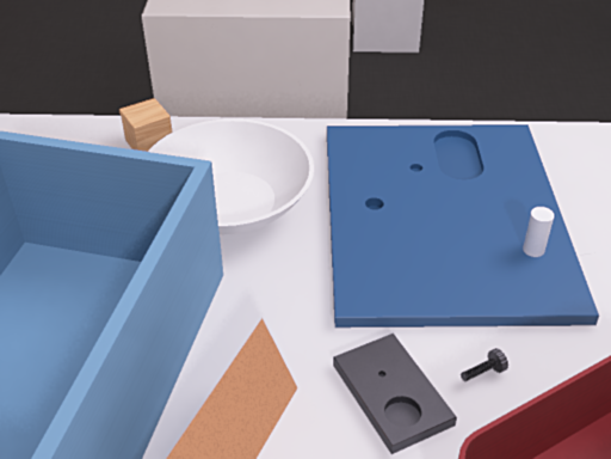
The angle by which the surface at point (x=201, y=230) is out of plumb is 0 deg.
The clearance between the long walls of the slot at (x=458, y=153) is 1.3 inches.
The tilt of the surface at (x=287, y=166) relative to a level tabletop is 48 deg.
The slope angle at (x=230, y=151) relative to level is 45 deg.
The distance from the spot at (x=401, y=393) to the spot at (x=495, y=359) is 2.4 inches.
